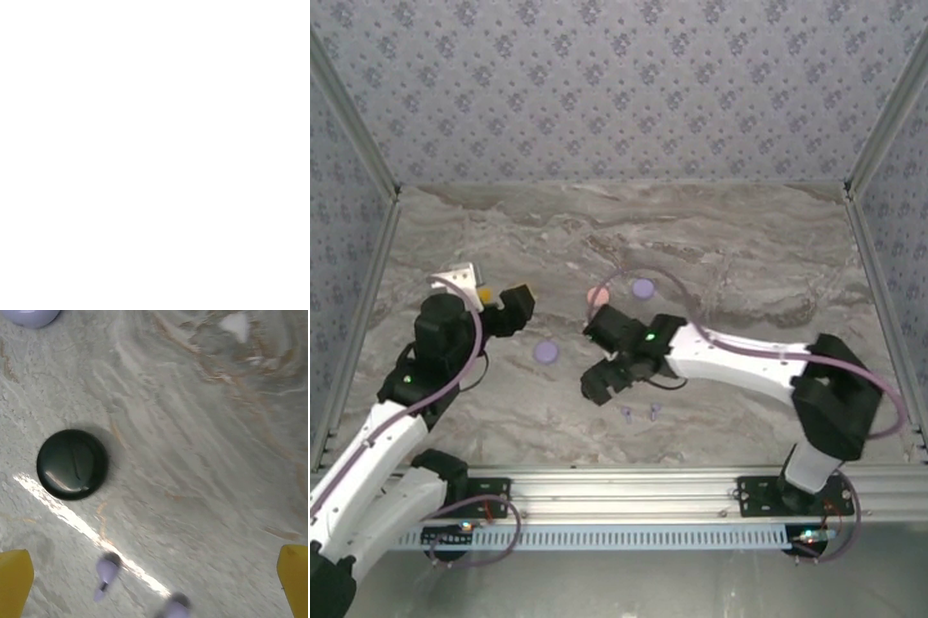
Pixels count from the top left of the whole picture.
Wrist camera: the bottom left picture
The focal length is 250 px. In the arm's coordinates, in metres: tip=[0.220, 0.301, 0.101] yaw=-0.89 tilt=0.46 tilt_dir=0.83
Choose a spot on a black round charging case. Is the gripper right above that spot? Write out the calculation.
Black round charging case: pixel (72, 465)
Where the gripper would land: (163, 515)
Error right in the image ≈ -0.059 m
Error up in the image ≈ 0.037 m
Image right, in the arm's axes = (cos(yaw), sin(yaw)) = (cos(-0.89), sin(-0.89)) = (0.629, -0.777)
Image up, in the arm's axes = (-sin(yaw), cos(yaw)) = (0.777, 0.629)
Move = error right * image right + error up * image up = -0.059 * (0.629, -0.777) + 0.037 * (0.777, 0.629) = (-0.008, 0.069) m
Goal = tip + move = (0.220, 0.301) + (-0.008, 0.069) = (0.212, 0.370) m
Distance to move = sqrt((-0.008)^2 + 0.069^2) = 0.069 m
Lined up (within 0.02 m)? 0.069 >= 0.02, so no
